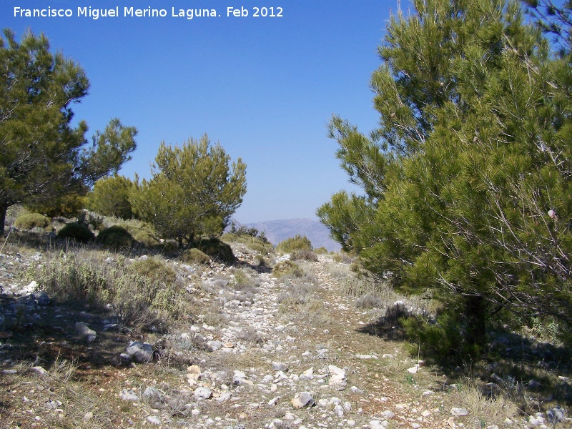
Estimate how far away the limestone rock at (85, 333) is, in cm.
550.0
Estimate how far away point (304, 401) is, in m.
4.613
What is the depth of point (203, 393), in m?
4.641
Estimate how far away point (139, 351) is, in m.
5.234
